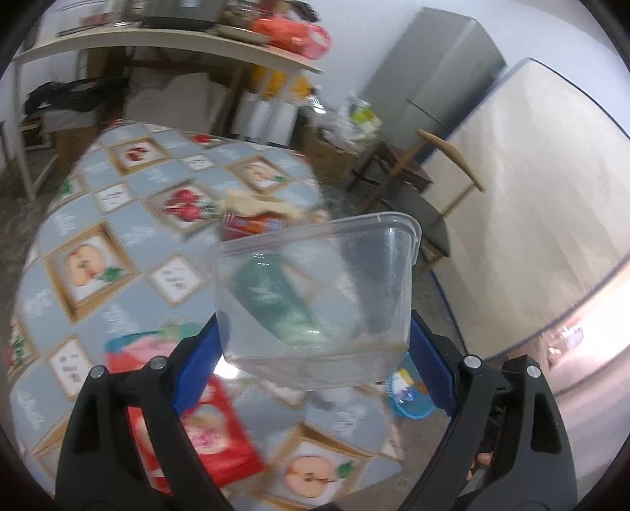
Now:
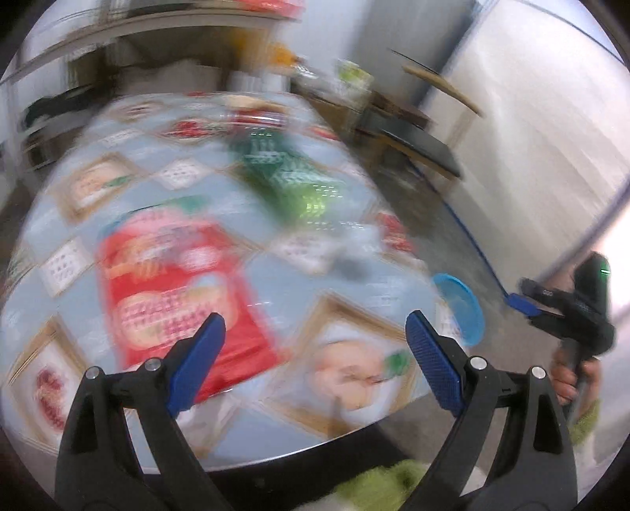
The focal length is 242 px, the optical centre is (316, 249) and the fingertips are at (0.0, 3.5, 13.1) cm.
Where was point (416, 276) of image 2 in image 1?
[376, 401]
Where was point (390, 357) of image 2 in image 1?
[339, 466]
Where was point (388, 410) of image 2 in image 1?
[332, 498]
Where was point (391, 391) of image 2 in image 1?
[336, 487]
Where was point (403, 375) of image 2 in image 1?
[346, 477]
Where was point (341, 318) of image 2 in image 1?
[308, 440]
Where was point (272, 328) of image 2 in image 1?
[256, 448]
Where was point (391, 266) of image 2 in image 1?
[356, 396]
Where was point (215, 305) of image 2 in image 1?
[211, 431]
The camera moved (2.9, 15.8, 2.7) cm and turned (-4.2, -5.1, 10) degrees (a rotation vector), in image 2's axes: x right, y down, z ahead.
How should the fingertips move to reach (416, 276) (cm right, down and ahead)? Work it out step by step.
Same point in image 1: (376, 401)
Lens distortion: too large to triangulate
Estimated depth ≈ 28.5 cm
Right of the camera ≈ 12.6 cm
Down from the camera ≈ 3.3 cm
From the fingertips = (right, down, depth) - fingertips = (12.6, 3.3, 28.5) - (0.0, 3.5, 13.1) = (12.6, -0.2, 15.4) cm
Would the fingertips close on that exact spot? no
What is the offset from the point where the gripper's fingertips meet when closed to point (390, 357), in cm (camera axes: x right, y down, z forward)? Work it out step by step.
Same point in image 1: (339, 466)
Lens distortion: too large to triangulate
Estimated depth ≈ 21.3 cm
Right of the camera ≈ 7.3 cm
Down from the camera ≈ 10.5 cm
From the fingertips = (right, down, depth) - fingertips = (7.3, 10.5, 21.3) - (0.0, 3.5, 13.1) = (7.3, 7.0, 8.2) cm
Would the fingertips close on that exact spot? no
